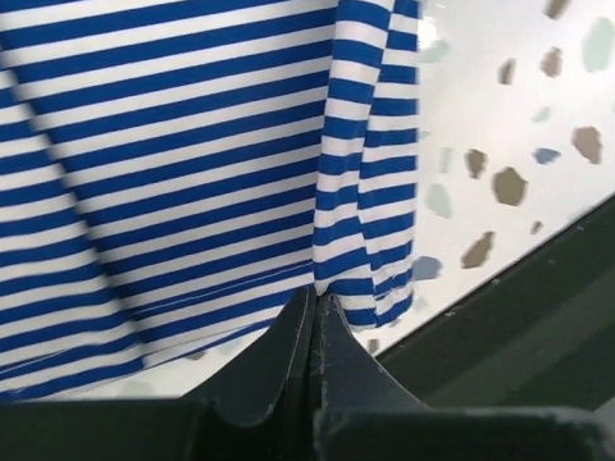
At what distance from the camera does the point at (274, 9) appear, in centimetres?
15.8
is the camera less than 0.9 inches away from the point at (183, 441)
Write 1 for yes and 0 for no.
0
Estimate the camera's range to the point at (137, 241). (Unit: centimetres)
17.7
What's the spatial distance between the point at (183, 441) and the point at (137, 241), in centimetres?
15.2
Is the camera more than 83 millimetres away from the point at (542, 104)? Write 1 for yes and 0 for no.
1
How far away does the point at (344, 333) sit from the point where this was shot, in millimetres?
107
